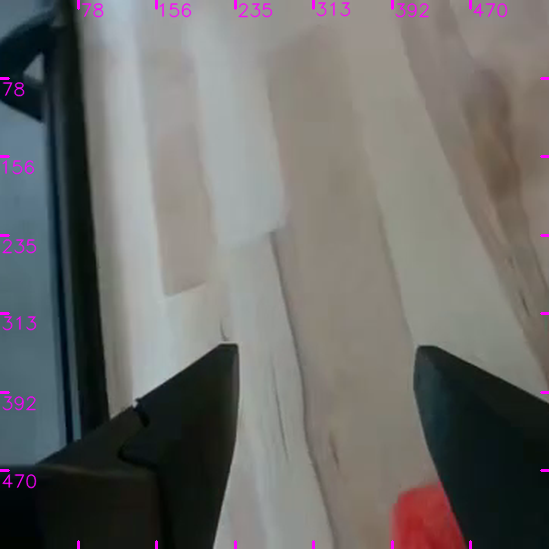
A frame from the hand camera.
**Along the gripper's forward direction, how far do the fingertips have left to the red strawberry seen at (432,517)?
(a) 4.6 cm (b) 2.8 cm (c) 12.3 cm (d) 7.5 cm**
b

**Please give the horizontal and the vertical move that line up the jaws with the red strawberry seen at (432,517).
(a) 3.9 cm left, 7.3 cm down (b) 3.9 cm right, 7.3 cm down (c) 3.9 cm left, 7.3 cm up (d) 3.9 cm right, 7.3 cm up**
b

